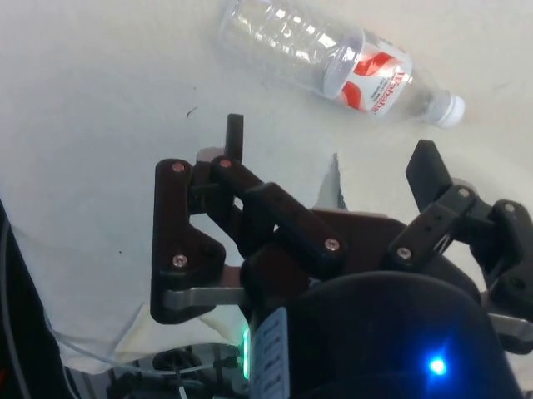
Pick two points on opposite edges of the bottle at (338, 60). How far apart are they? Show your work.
True size ≈ 23.2 cm
Endpoints: (221, 18), (465, 105)
Size in pixels = √((465 − 221)² + (105 − 18)²) = 259 px
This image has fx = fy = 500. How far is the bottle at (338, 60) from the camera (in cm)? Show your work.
Depth = focal length × true size ÷ size in pixels = 500 × 23.2 ÷ 259 = 44.8 cm
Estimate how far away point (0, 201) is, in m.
0.576
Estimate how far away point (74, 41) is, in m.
0.462
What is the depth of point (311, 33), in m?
0.407
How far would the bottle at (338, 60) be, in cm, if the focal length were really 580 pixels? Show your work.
Depth = focal length × true size ÷ size in pixels = 580 × 23.2 ÷ 259 = 52.0 cm
